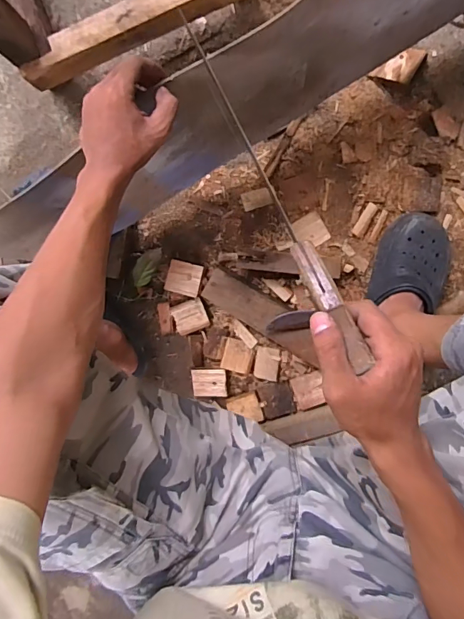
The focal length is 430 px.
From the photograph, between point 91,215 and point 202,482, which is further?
point 202,482

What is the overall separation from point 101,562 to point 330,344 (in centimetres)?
30.3

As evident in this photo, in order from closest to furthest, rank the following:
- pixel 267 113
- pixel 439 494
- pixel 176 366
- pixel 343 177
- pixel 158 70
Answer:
pixel 439 494, pixel 158 70, pixel 267 113, pixel 343 177, pixel 176 366

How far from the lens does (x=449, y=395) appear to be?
45.0cm

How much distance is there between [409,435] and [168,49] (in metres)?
0.740

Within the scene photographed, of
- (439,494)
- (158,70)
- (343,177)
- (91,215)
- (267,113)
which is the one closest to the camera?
(439,494)

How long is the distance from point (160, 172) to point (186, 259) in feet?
0.686

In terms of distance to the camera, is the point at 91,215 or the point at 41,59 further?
the point at 41,59

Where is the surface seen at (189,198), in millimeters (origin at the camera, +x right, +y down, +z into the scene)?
(-79, -207, 791)

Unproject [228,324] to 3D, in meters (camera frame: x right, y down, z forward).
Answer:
(-0.008, 0.029, 0.827)

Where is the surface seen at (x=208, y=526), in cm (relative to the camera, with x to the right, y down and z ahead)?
(-2.4, 22.1, 44.9)

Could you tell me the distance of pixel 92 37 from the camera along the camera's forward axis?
25.42 inches

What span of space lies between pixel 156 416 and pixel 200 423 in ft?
0.205

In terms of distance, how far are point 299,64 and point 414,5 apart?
16.8 cm

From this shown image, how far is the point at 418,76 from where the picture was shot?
72.6 cm

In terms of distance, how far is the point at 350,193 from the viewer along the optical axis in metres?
0.763

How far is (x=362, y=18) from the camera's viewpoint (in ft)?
1.747

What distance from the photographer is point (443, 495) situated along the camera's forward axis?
0.326m

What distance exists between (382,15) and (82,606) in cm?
120.6

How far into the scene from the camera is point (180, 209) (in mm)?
797

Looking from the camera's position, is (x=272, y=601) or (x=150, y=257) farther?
(x=150, y=257)

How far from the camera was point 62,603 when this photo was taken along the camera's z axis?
933 millimetres

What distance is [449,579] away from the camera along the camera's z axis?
337 millimetres
